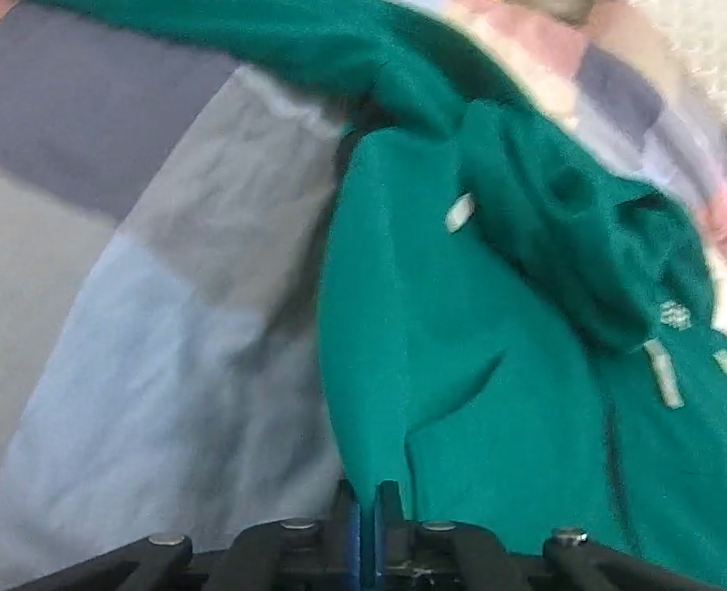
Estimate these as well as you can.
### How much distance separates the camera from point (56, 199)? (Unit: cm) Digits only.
28.3

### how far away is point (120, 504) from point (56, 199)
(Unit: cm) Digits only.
15.9

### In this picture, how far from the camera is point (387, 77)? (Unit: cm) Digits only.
43.9

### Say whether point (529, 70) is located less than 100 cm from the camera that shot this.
Yes.

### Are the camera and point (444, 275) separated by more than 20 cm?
Yes.

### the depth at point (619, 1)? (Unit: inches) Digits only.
42.2

